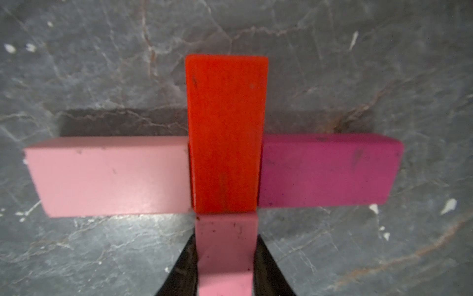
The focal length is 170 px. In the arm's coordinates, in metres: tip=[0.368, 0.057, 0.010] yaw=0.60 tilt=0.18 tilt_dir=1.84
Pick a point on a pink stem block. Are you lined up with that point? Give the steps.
Pink stem block: at (227, 256)
Where the gripper would land: (228, 243)
Gap right in the picture: about -0.002 m
Gap up in the picture: about 0.008 m (as if seen from straight overhead; perspective puts the point's pixel below the landing spot)
Picture right, in the arm's axes = (cos(yaw), sin(yaw)) = (cos(0.60), sin(0.60)) = (0.825, 0.565)
Picture up, in the arm's axes = (-sin(yaw), cos(yaw)) = (-0.565, 0.825)
Move = gap right * picture right + gap up * picture up = -0.002 * (0.825, 0.565) + 0.008 * (-0.565, 0.825) = (-0.006, 0.005) m
Goal = tip + move = (0.368, 0.057) + (-0.006, 0.005) = (0.362, 0.062) m
Distance to move = sqrt((-0.006)^2 + 0.005^2) = 0.008 m
Lined up (within 0.02 m)? 0.008 < 0.02, so yes
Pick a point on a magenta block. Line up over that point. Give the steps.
Magenta block: at (327, 169)
Where the gripper would land: (228, 243)
Gap right in the picture: about 0.041 m
Gap up in the picture: about 0.049 m
Picture right, in the arm's axes = (cos(yaw), sin(yaw)) = (cos(0.60), sin(0.60)) = (0.825, 0.565)
Picture up, in the arm's axes = (-sin(yaw), cos(yaw)) = (-0.565, 0.825)
Move = gap right * picture right + gap up * picture up = 0.041 * (0.825, 0.565) + 0.049 * (-0.565, 0.825) = (0.006, 0.064) m
Goal = tip + move = (0.368, 0.057) + (0.006, 0.064) = (0.374, 0.121) m
Distance to move = sqrt(0.006^2 + 0.064^2) = 0.064 m
Already lined up (within 0.02 m)? 0.064 >= 0.02, so no
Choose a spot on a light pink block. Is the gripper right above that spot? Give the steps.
Light pink block: at (110, 176)
Where the gripper would land: (228, 243)
Gap right in the picture: about -0.047 m
Gap up in the picture: about 0.048 m
Picture right, in the arm's axes = (cos(yaw), sin(yaw)) = (cos(0.60), sin(0.60)) = (0.825, 0.565)
Picture up, in the arm's axes = (-sin(yaw), cos(yaw)) = (-0.565, 0.825)
Move = gap right * picture right + gap up * picture up = -0.047 * (0.825, 0.565) + 0.048 * (-0.565, 0.825) = (-0.066, 0.013) m
Goal = tip + move = (0.368, 0.057) + (-0.066, 0.013) = (0.302, 0.070) m
Distance to move = sqrt((-0.066)^2 + 0.013^2) = 0.067 m
Lined up (within 0.02 m)? 0.067 >= 0.02, so no
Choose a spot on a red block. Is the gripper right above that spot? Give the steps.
Red block: at (227, 133)
Where the gripper would land: (228, 243)
Gap right in the picture: about -0.003 m
Gap up in the picture: about 0.064 m
Picture right, in the arm's axes = (cos(yaw), sin(yaw)) = (cos(0.60), sin(0.60)) = (0.825, 0.565)
Picture up, in the arm's axes = (-sin(yaw), cos(yaw)) = (-0.565, 0.825)
Move = gap right * picture right + gap up * picture up = -0.003 * (0.825, 0.565) + 0.064 * (-0.565, 0.825) = (-0.039, 0.051) m
Goal = tip + move = (0.368, 0.057) + (-0.039, 0.051) = (0.329, 0.108) m
Distance to move = sqrt((-0.039)^2 + 0.051^2) = 0.064 m
Lined up (within 0.02 m)? 0.064 >= 0.02, so no
